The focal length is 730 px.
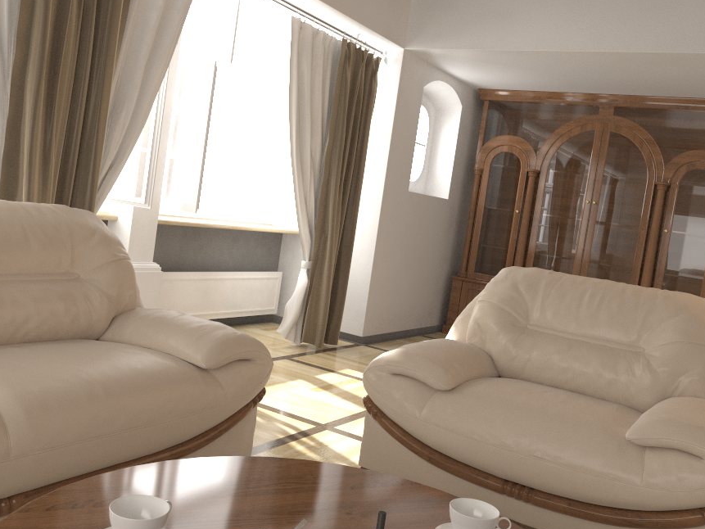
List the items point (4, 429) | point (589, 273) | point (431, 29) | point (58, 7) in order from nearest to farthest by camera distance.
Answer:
point (4, 429) → point (58, 7) → point (431, 29) → point (589, 273)

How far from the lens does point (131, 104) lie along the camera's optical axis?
3622mm

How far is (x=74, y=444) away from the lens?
1941 mm

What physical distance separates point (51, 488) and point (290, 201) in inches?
168

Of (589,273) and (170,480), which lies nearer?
(170,480)

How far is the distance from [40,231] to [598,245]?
4815mm

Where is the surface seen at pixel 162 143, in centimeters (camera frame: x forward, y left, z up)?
(434, 113, 72)

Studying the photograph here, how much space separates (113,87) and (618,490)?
9.25 ft

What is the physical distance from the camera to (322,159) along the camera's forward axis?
516cm

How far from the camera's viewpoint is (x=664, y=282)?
5.87 m

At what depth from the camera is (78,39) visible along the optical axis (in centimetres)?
329

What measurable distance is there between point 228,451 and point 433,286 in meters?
4.27

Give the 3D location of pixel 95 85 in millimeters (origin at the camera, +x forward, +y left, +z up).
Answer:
(3374, 1193, 831)

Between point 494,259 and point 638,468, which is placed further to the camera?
point 494,259

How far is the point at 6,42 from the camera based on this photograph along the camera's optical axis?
3049 millimetres

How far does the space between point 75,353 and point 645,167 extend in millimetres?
5052

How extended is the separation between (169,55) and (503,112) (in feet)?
12.0

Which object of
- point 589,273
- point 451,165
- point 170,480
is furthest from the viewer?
point 451,165

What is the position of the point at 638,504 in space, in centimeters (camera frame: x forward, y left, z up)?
(221, -87, -73)

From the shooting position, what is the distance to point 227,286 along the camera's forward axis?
5434 millimetres

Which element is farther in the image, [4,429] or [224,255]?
[224,255]

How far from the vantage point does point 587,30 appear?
479 cm

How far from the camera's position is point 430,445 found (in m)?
2.59
